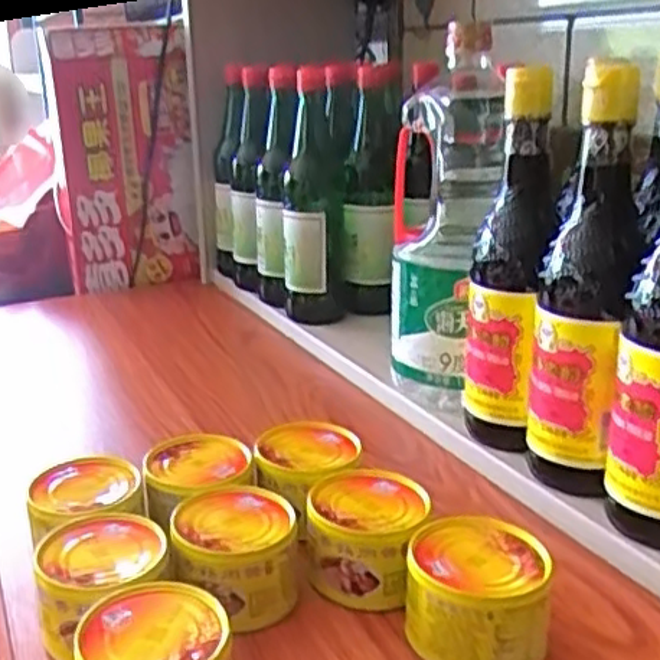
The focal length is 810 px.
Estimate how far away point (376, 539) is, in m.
0.458
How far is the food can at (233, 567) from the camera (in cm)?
46.2
